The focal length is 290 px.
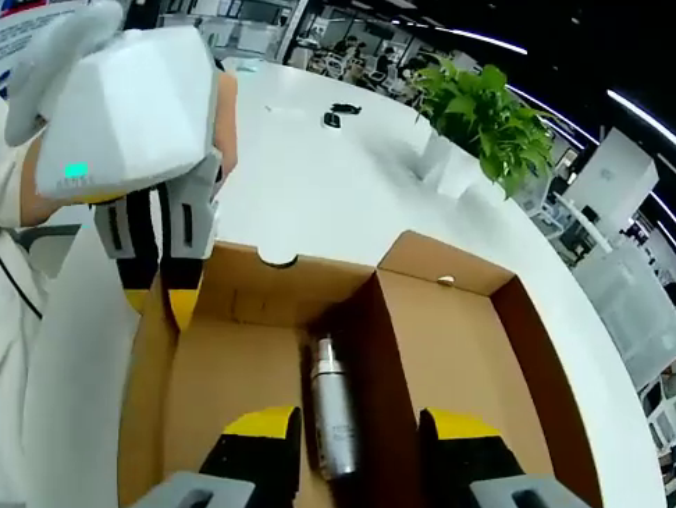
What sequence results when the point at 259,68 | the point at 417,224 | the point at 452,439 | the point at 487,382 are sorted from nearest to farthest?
the point at 452,439, the point at 487,382, the point at 417,224, the point at 259,68

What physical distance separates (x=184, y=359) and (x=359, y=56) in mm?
5597

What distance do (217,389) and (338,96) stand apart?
44.75 inches

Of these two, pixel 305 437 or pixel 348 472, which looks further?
pixel 305 437

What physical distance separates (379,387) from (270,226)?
0.242m

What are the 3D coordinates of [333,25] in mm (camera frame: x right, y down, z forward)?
(-130, -4050, 4026)

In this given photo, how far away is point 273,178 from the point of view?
1.436ft

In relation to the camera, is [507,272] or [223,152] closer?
[223,152]

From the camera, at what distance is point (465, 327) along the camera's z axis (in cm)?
22.0

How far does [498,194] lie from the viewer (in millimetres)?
960

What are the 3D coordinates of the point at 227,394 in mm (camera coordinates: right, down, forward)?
(-86, 106, 195)

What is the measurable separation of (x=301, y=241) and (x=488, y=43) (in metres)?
5.541

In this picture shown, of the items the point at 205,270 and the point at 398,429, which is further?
the point at 205,270

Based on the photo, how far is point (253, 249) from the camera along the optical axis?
0.623 ft

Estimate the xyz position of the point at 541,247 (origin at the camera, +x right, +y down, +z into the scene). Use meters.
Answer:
(0.651, -0.036, 0.779)

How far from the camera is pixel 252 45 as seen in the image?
166.6cm

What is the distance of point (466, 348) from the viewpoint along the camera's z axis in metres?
0.203

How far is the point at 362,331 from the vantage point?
0.221m

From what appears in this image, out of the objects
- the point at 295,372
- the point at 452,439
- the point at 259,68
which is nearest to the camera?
the point at 452,439

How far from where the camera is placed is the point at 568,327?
496 millimetres

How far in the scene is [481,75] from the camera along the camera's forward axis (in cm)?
47.5

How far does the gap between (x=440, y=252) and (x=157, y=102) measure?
0.703 feet

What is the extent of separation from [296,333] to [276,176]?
0.279 meters
